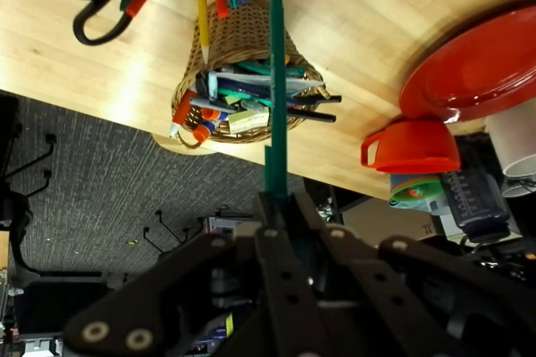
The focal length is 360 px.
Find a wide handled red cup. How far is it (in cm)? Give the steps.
Location: (419, 147)
Endpoints: (361, 146), (456, 146)
Size in pixels = 456 − 361 = 95 px
Actual size ≈ 16.9 cm
Distance = focal length × actual size ÷ size in pixels = 360 × 16.9 ÷ 95 = 64.0 cm
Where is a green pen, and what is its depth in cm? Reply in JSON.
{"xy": [279, 114], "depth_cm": 16.7}
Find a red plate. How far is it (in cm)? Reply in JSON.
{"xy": [476, 70], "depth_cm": 57.1}
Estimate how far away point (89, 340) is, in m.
0.079
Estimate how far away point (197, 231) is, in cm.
435.9
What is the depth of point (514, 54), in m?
0.543
